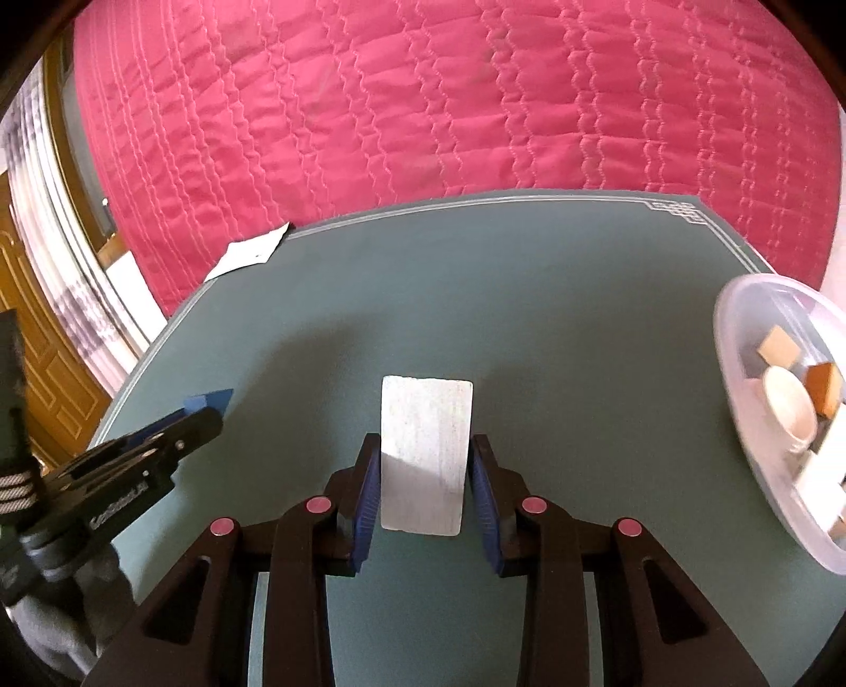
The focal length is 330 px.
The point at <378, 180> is four centimetres above the work surface.
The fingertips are three centimetres off the work surface.
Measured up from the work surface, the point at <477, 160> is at five centimetres.
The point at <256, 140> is seventeen centimetres above the work surface.
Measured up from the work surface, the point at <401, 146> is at nine centimetres.
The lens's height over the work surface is fourteen centimetres.
